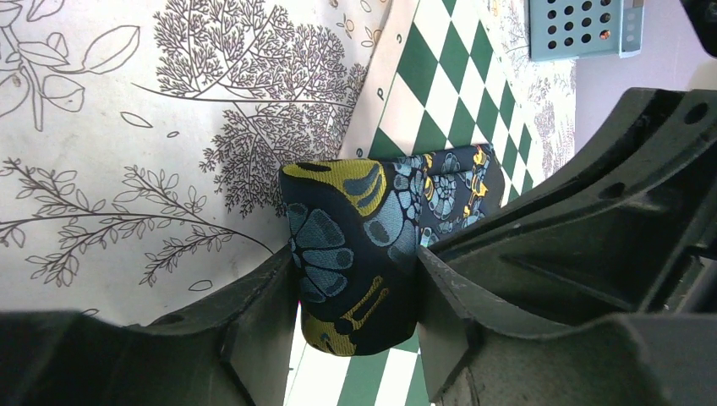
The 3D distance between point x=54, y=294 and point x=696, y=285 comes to 7.9 in.
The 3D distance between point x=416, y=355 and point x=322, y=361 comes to 3.7 in.
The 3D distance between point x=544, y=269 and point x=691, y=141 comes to 2.5 in.
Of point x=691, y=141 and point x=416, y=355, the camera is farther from point x=416, y=355.
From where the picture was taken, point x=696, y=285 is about 4.9 in away.
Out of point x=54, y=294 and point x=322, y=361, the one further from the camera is point x=322, y=361.
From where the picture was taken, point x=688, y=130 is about 4.7 in away.
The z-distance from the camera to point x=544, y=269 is 5.7 in.
